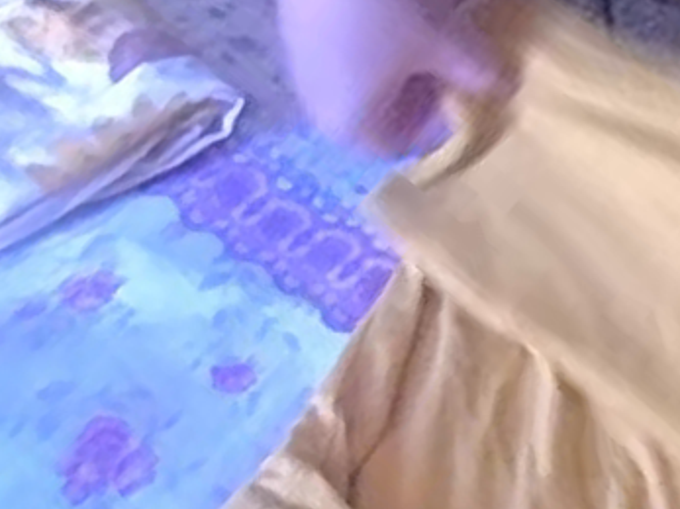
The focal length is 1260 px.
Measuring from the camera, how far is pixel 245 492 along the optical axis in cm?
48.6

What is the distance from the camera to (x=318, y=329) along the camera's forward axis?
553mm

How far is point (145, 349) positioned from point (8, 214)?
0.296ft

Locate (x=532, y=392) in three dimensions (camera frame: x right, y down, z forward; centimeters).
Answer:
(7.8, 5.6, 52.0)

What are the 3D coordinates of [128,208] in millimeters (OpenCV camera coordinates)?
(-99, -22, 590)

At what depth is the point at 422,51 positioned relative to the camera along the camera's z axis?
1.709ft

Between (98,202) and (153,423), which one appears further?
(98,202)

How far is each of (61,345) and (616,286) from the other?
0.237 metres

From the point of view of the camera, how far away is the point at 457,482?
1.647ft

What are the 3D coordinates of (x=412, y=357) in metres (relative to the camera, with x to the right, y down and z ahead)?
(0.030, 0.043, 0.531)

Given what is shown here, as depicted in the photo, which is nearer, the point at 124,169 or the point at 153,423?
the point at 153,423

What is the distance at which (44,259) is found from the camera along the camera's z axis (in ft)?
1.894

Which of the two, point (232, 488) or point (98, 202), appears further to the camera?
point (98, 202)

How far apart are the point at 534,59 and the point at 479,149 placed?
4.6cm

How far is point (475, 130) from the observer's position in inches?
21.87

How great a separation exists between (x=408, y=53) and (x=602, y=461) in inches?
7.09

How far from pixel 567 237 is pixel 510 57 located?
3.23 inches

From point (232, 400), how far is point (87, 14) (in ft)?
0.741

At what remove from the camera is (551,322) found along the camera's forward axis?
52.5cm

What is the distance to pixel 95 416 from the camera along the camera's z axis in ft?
1.709

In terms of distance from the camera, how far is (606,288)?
0.526 m
